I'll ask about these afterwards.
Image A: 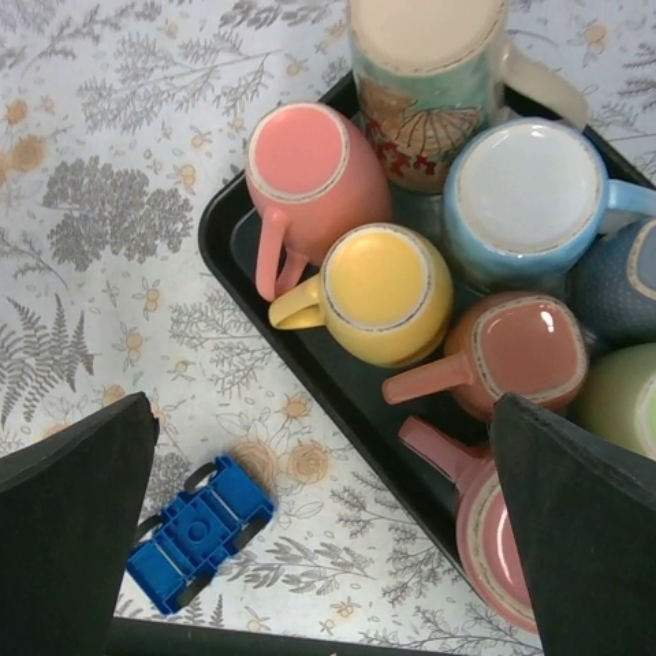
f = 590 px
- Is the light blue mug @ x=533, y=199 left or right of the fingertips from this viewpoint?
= right
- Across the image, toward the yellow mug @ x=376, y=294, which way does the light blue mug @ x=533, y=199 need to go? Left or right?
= left
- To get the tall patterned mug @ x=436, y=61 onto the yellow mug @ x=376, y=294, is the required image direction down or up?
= down
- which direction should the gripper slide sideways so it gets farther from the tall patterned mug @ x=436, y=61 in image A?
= left
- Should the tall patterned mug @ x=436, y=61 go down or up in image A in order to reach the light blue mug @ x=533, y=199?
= down
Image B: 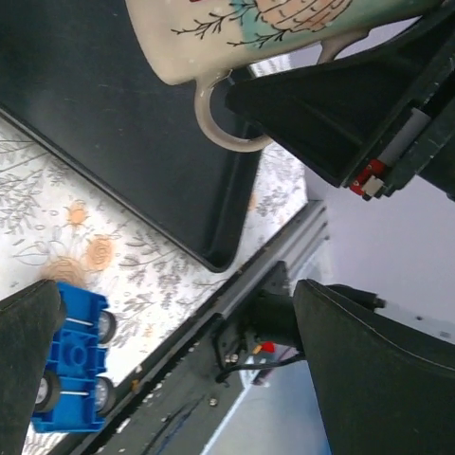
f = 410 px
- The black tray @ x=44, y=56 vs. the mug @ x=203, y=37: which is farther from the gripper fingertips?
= black tray
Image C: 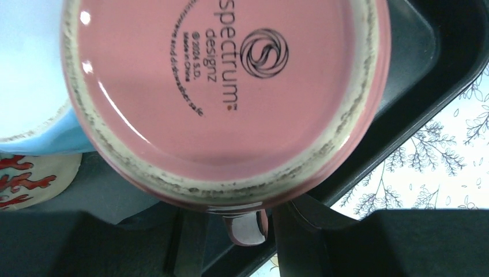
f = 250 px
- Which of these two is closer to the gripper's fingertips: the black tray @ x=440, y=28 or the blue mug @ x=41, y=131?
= blue mug
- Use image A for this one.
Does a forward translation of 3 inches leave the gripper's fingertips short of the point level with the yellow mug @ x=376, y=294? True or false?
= True.
